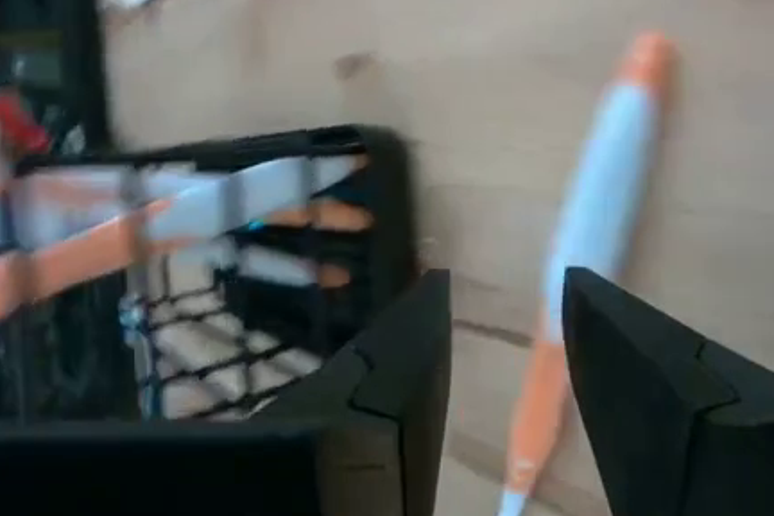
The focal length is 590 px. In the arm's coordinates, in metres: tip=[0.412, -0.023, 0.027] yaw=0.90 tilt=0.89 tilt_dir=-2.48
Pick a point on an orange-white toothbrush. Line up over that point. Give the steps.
Orange-white toothbrush: pixel (588, 248)
Where the gripper would land: (624, 264)
Gap right in the picture ≈ -0.007 m
Gap up in the picture ≈ 0.002 m
Picture right, in the arm's axes = (cos(yaw), sin(yaw)) = (cos(0.90), sin(0.90)) = (0.622, 0.783)
Picture up, in the arm's axes = (-sin(yaw), cos(yaw)) = (-0.783, 0.622)
Move = gap right * picture right + gap up * picture up = -0.007 * (0.622, 0.783) + 0.002 * (-0.783, 0.622) = (-0.006, -0.004) m
New position = tip + move = (0.412, -0.023) + (-0.006, -0.004) = (0.406, -0.027) m
Distance to move = sqrt((-0.006)^2 + (-0.004)^2) = 0.007 m
Lined up already (within 0.02 m)? 0.007 < 0.02, so yes
